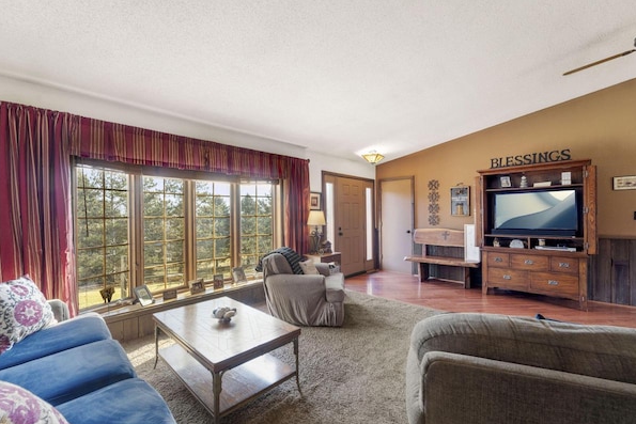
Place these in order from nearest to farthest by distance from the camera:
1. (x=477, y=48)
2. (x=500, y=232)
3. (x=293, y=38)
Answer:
(x=293, y=38) < (x=477, y=48) < (x=500, y=232)

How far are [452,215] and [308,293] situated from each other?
3.49 meters

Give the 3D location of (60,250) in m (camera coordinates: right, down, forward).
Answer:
(-2.25, 0.34, 2.42)

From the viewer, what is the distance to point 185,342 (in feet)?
5.91

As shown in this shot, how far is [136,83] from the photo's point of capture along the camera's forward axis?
2.52 metres

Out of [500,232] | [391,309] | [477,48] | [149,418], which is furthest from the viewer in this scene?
[500,232]

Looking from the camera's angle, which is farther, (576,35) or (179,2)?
(576,35)

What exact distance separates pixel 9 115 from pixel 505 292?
6.24m

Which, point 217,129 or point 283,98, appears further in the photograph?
point 217,129

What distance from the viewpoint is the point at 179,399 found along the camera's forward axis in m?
1.86

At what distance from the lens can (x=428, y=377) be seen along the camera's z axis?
105 cm

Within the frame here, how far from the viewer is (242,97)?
2.93 m

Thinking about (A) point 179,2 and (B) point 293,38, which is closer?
(A) point 179,2

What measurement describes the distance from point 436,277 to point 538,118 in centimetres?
309

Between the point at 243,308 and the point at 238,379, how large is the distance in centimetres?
64

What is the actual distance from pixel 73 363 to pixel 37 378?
0.14m

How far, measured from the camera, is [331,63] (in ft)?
8.14

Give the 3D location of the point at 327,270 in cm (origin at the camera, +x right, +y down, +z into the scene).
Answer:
(13, 83, 394)

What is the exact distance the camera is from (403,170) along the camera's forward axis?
19.4ft

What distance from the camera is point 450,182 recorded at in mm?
5275

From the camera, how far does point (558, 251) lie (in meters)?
3.82

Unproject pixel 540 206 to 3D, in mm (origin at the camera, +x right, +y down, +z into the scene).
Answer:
(3259, -75, 4156)

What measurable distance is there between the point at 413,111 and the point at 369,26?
1.87 meters
